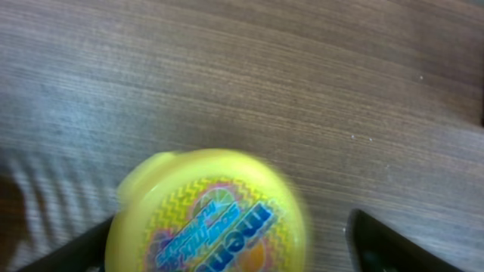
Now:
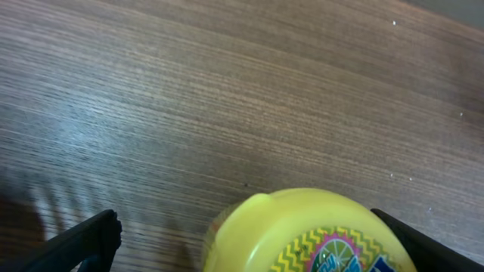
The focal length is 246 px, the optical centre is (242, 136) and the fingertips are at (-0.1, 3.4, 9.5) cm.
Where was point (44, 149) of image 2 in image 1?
[18, 126]
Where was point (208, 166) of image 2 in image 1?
[176, 135]
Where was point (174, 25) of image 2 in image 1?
[139, 2]
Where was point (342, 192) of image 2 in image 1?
[305, 153]
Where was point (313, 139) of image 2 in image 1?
[277, 105]
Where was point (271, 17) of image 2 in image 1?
out of view
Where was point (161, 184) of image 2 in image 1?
[132, 153]
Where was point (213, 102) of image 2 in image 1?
[179, 75]
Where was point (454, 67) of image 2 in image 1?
[417, 33]
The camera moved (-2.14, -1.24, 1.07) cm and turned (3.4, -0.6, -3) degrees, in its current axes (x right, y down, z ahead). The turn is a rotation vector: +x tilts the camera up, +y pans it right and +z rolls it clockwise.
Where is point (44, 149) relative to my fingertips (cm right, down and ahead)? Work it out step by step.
Same point in image 1: (18, 126)
Lens distortion: small
With the camera's turn undone = (18, 126) rotated by (-3.4, 0.6, 3) degrees = (24, 129)
Disparity in x = 24 − 44 = -20 px
Pixels from centre = 24 − 242 = -218 px
Depth = (focal length × move right − pixels from centre × move ahead) ÷ disparity = (246 × (-2.14) − (-218) × 1.07) ÷ (-20) = (-526.44 − (-233.26)) ÷ (-20) = -293.18 ÷ (-20) = 14.7 cm
Right of the camera ≈ -12.0 cm
Down from the camera ≈ 0.8 cm
Offset = (right, down, depth) − fingertips = (-12.0, 0.8, 14.7) − (-0.1, 3.4, 9.5) = (-11.9, -2.6, 5.2) cm
Between the fingers? no
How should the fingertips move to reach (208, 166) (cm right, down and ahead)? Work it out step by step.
Same point in image 1: (176, 135)
Lens distortion: small
With the camera's turn undone = (176, 135) rotated by (-3.4, 0.6, 3) degrees = (178, 146)
Disparity in x = 178 − 208 = -30 px
Pixels from centre = 178 − 242 = -64 px
Depth = (focal length × move right − pixels from centre × move ahead) ÷ disparity = (246 × (-2.14) − (-64) × 1.07) ÷ (-30) = (-526.44 − (-68.48)) ÷ (-30) = -457.96 ÷ (-30) = 15.3 cm
Right of the camera = (x − centre x) × depth ÷ focal length = (208 − 242) × 15.3 ÷ 246 = -2.1 cm
Down from the camera = (y − centre y) × depth ÷ focal length = (166 − 136) × 15.3 ÷ 246 = 1.9 cm
Offset = (right, down, depth) − fingertips = (-2.1, 1.9, 15.3) − (-0.1, 3.4, 9.5) = (-2.0, -1.5, 5.8) cm
Between the fingers? no
